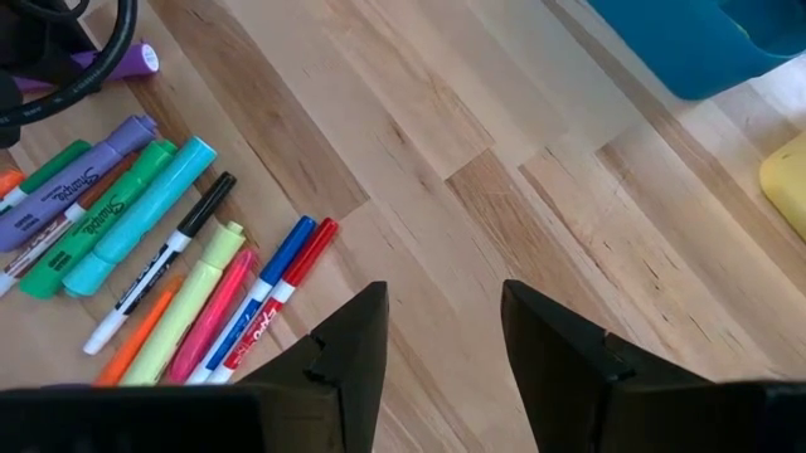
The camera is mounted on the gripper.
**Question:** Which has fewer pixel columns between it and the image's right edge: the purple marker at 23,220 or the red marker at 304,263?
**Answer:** the red marker

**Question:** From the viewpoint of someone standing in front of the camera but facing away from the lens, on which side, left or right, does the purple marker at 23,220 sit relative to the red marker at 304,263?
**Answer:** left

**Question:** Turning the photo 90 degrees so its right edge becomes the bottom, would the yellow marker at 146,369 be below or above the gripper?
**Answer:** above

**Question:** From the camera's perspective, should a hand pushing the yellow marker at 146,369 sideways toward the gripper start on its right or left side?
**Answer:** left

